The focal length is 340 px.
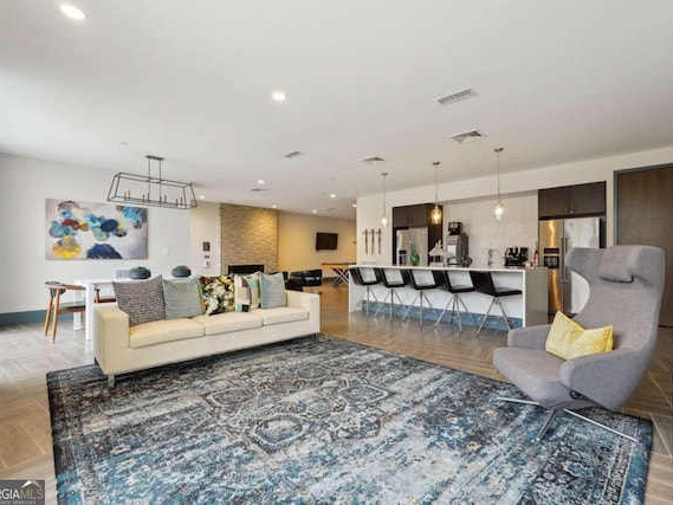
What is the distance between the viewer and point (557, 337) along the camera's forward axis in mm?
2416

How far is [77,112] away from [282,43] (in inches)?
107

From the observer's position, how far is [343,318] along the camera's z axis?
5.94 meters

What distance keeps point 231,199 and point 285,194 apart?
185cm

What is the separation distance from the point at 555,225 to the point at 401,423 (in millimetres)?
4934

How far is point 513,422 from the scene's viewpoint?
2.22 metres

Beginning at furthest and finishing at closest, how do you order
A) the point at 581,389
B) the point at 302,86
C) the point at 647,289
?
the point at 302,86, the point at 647,289, the point at 581,389

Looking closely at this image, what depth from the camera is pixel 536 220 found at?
6382 mm

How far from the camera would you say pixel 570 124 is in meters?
3.80

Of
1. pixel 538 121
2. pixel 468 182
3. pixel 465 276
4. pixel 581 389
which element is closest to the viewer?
pixel 581 389

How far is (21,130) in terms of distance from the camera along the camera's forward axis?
14.4 ft

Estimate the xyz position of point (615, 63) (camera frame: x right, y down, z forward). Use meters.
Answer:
(2.16, -1.46, 2.59)

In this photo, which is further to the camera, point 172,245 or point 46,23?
point 172,245

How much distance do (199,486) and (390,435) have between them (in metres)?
1.07

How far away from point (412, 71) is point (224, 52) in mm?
1463

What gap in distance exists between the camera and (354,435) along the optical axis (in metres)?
2.10

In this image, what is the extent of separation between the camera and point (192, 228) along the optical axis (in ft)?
32.5

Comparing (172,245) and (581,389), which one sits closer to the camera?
(581,389)

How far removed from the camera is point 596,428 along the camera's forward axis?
83.7 inches

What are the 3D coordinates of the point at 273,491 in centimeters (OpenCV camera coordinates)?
(-29, 112, 162)

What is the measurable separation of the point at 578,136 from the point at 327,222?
9783mm

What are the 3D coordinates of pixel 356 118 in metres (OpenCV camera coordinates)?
(0.23, -1.47, 3.79)

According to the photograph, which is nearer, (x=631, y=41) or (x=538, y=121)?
(x=631, y=41)
